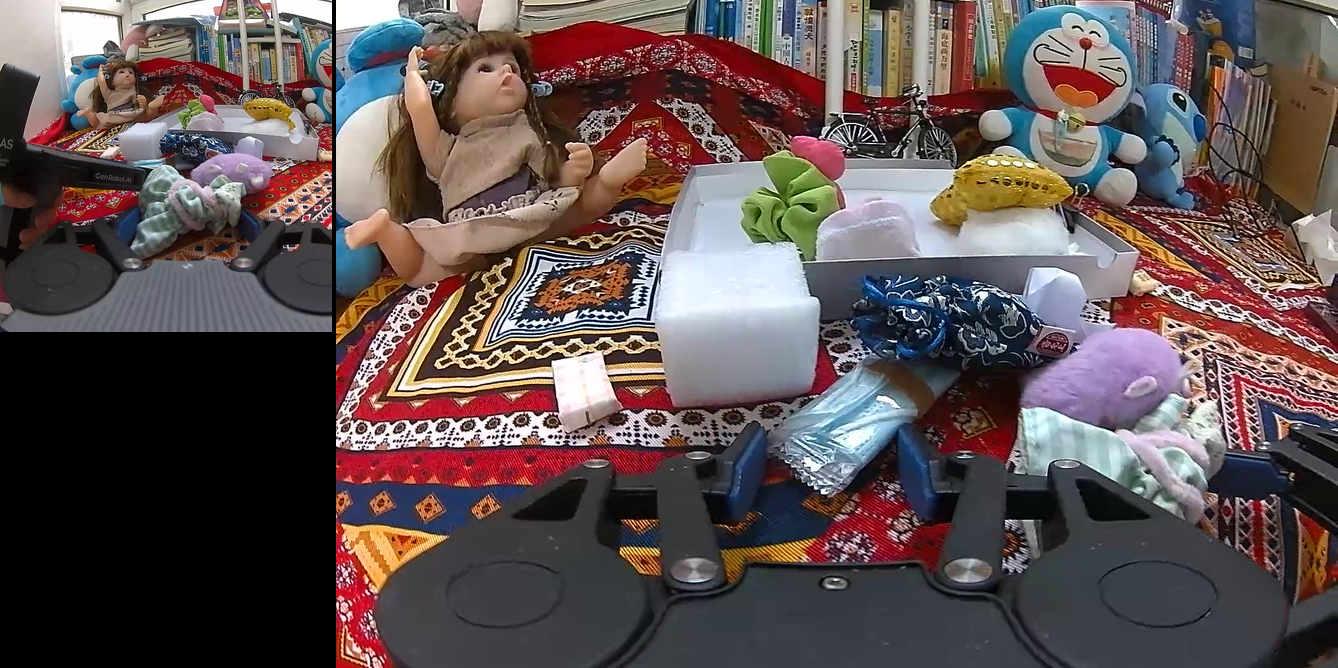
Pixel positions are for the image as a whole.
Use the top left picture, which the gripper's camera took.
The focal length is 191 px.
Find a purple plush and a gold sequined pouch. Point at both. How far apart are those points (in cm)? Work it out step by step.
Purple plush: at (231, 169), depth ≈ 15.6 cm
Gold sequined pouch: at (267, 109), depth ≈ 27.3 cm
Difference in the image plane ≈ 12.5 cm
Depth difference = 27.3 − 15.6 = 11.7 cm
Straight-line distance = √(difference in the image plane² + depth difference²) = √(12.5² + 11.7²) = 17.1 cm
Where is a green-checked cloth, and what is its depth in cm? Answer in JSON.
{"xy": [185, 207], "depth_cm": 11.9}
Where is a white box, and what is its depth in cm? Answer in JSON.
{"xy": [274, 144], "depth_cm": 24.5}
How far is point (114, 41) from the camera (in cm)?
72.3
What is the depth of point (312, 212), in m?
0.15
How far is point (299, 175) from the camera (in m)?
0.21
